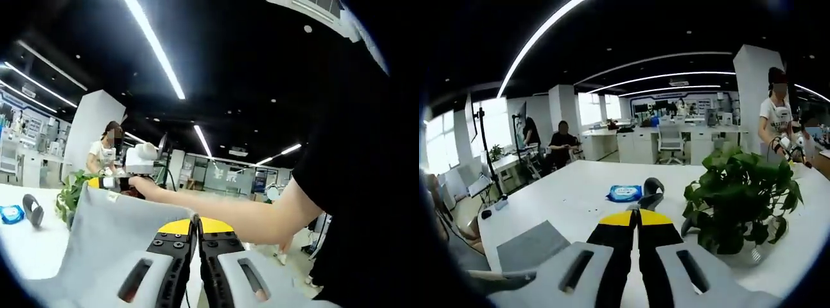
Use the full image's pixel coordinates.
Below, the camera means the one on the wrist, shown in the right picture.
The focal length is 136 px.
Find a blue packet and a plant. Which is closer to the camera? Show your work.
Blue packet: at (624, 194), depth ≈ 64.3 cm
Plant: at (737, 198), depth ≈ 19.8 cm
Comparison: 19.8 < 64.3
Answer: plant
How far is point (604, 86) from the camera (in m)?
5.21
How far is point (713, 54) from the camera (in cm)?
245.9
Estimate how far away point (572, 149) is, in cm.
235.9
